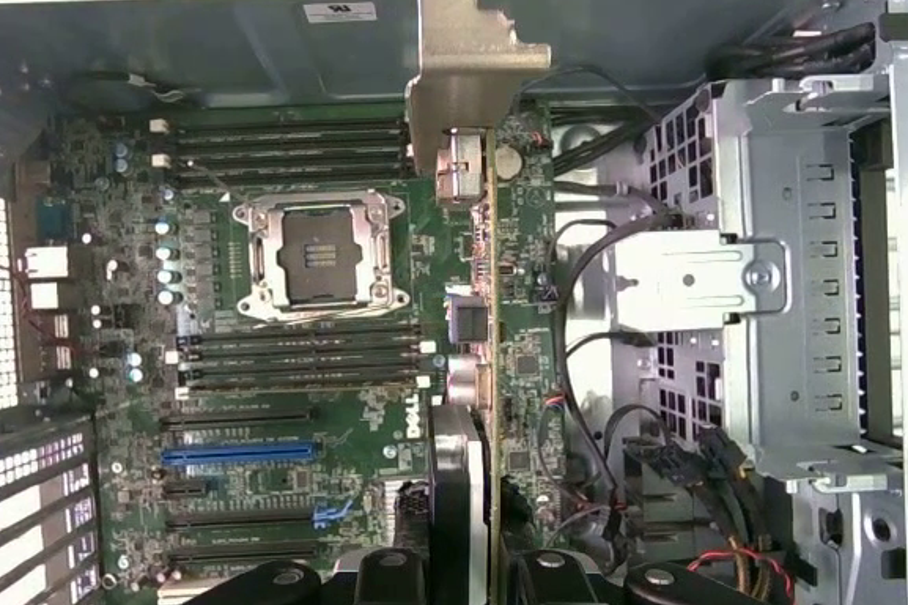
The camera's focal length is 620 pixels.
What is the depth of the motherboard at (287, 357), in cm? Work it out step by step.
Physical size ≈ 29.0 cm
Edges: (67, 378), (548, 334)
Size in pixels = √((548 - 67)² + (378 - 334)²) = 483 px
Distance = focal length × physical size / size in pixels = 620 × 29.0 / 483 = 37.2 cm
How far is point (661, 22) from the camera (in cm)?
27.7
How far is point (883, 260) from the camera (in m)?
0.300
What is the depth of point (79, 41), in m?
0.271
